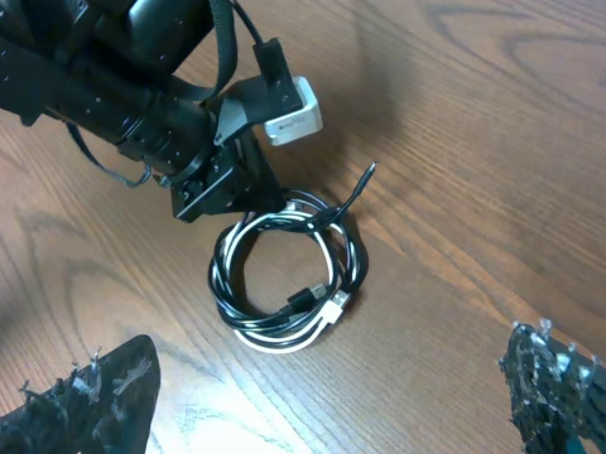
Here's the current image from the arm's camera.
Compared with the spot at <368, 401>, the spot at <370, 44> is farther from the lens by 131 millimetres.
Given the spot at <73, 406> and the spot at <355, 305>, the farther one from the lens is the spot at <355, 305>.
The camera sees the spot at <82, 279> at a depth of 431 millimetres.
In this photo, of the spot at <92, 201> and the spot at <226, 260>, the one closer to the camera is the spot at <226, 260>.
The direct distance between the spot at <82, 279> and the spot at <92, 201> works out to 91 millimetres.
